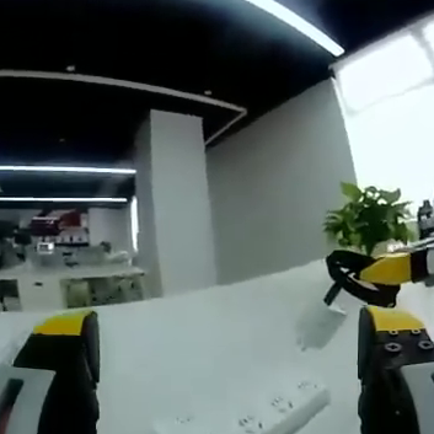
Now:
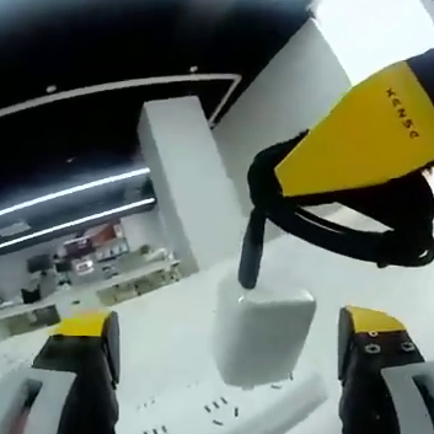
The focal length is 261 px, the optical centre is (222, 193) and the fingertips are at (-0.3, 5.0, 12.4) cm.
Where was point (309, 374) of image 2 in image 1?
[313, 388]
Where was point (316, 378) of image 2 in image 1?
[320, 390]
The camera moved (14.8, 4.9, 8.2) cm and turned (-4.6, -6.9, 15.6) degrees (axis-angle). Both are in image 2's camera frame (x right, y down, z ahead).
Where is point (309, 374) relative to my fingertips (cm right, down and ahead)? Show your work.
In image 1: (313, 388)
Lens distortion: too large to triangulate
Depth ~ 14.5 cm
Right of the camera ~ 6.1 cm
Down from the camera ~ 12.8 cm
Offset = (right, down, depth) - fingertips = (6.1, 12.8, 14.5) - (-0.3, 5.0, 12.4) = (6.4, 7.8, 2.1) cm
Is that point where the fingertips would close? no
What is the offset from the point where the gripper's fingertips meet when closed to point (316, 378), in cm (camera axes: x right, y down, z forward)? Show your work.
In image 1: (320, 390)
Lens distortion: too large to triangulate
Depth ~ 14.6 cm
Right of the camera ~ 6.8 cm
Down from the camera ~ 13.4 cm
Offset = (right, down, depth) - fingertips = (6.8, 13.4, 14.6) - (-0.3, 5.0, 12.4) = (7.1, 8.4, 2.2) cm
Is that point where the fingertips would close? no
